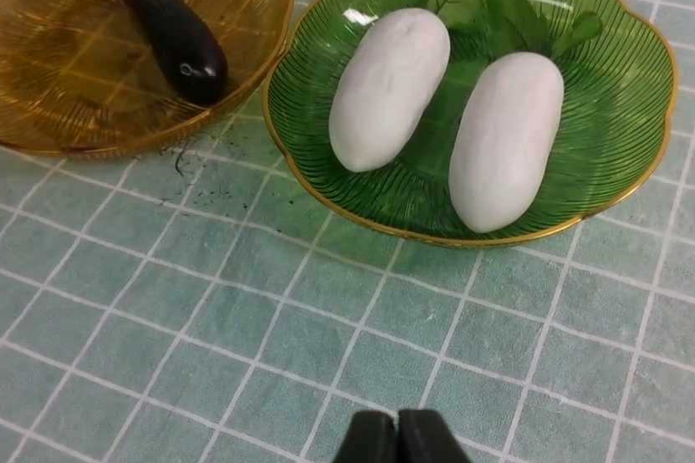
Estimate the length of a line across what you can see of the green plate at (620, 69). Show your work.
True size ≈ 24.6 cm
Edge pixels: (263, 101), (674, 101)
Size in pixels = 674 − 263 = 411 px
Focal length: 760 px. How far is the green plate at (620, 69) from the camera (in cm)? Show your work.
Distance from the camera = focal length × true size ÷ size in pixels = 760 × 24.6 ÷ 411 = 45.5 cm
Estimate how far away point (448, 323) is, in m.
0.42
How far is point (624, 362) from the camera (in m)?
0.40
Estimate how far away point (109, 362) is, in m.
0.43
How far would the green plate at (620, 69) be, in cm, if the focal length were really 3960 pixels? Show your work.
Distance from the camera = focal length × true size ÷ size in pixels = 3960 × 24.6 ÷ 411 = 237.0 cm
